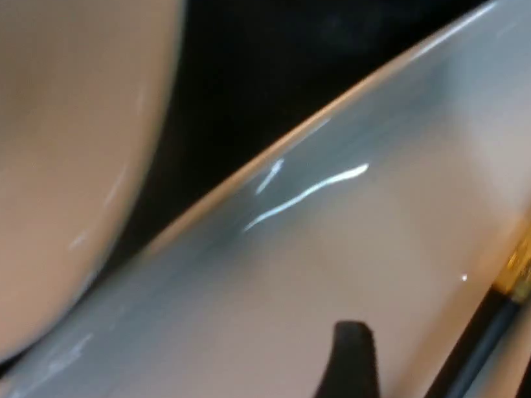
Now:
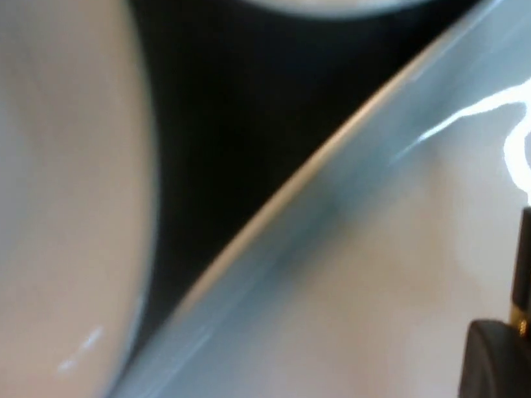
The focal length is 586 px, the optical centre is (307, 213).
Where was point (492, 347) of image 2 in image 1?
on the gripper
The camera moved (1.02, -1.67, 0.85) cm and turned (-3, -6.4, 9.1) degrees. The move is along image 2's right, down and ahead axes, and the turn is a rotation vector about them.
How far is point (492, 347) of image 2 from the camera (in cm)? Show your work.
Same point in image 1: it moves with the camera, so can't triangulate
Estimated depth ~ 10.0 cm
